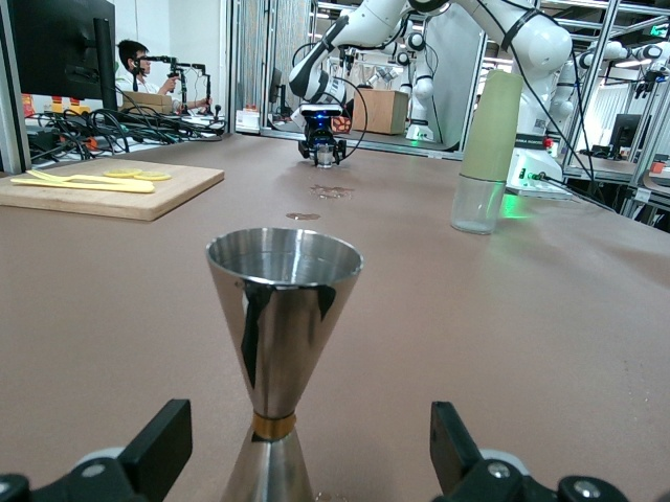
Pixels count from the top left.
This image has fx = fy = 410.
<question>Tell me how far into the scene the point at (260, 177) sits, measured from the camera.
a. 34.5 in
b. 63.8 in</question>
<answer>a. 34.5 in</answer>
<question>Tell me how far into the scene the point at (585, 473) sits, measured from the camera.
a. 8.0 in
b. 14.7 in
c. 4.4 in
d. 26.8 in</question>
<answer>a. 8.0 in</answer>
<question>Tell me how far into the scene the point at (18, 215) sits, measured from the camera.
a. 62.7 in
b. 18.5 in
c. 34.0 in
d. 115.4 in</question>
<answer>b. 18.5 in</answer>
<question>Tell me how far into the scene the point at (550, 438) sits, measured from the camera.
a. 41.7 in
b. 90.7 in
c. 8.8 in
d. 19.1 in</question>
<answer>c. 8.8 in</answer>
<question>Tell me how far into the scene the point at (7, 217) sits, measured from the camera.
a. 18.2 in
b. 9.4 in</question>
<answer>a. 18.2 in</answer>
